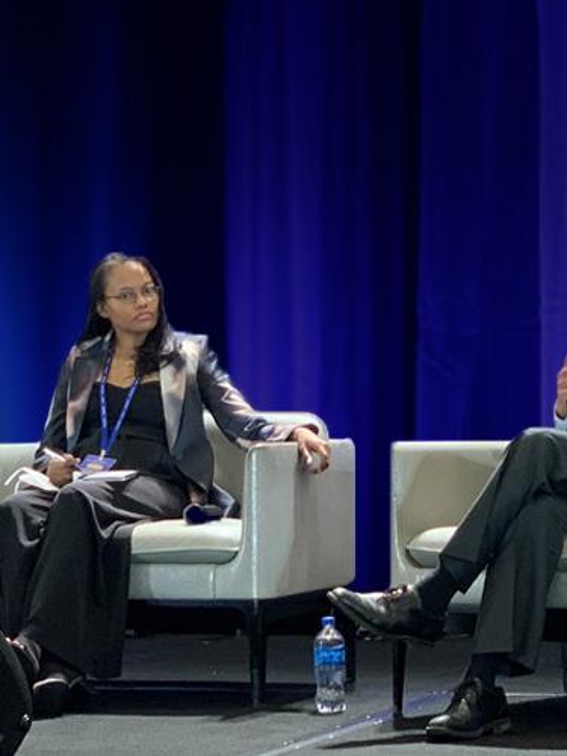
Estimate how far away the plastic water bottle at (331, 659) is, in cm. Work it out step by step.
Edges: (329, 615), (328, 715)
Physical span ≈ 23.4 cm
Apparent span = √((329 − 328)² + (715 − 615)²) = 100 px
Focal length ≈ 3620 px
Depth = focal length × physical span ÷ apparent span = 3620 × 23.4 ÷ 100 = 847.1 cm
